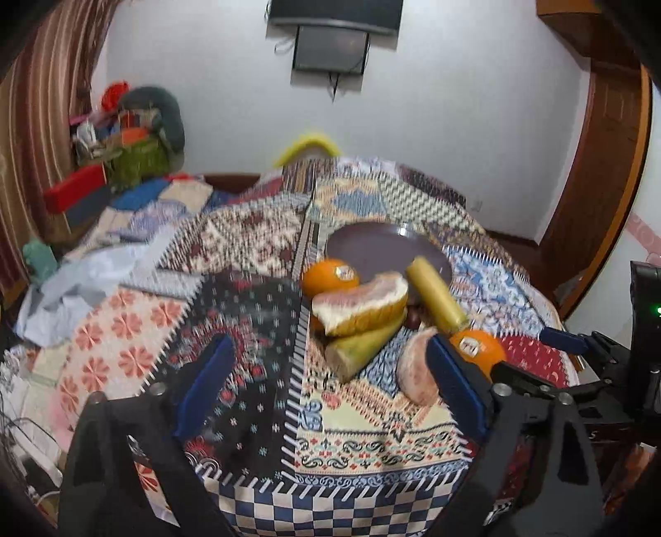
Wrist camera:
Is pixel (193, 138) or is the stickered orange near (479, 349) the farther one from the camera? Answer: pixel (193, 138)
whats closer to the camera pixel (327, 84) or pixel (475, 411) Answer: pixel (475, 411)
What is the distance between the camera and pixel (126, 293)? Answer: ~10.0 inches
How far is it from the stickered orange near (479, 349) over to pixel (126, 293)? Answer: ~15.9 inches
What's the depth of pixel (268, 200) in this frame? Answer: ~21.9 inches
How far is pixel (268, 200) from pixel (475, 411)? Answer: ~22.3 inches
Determine whether pixel (303, 67) is positioned at a distance of less than 21 inches from the camera. Write 1 for yes and 0 for no. Answer: 0
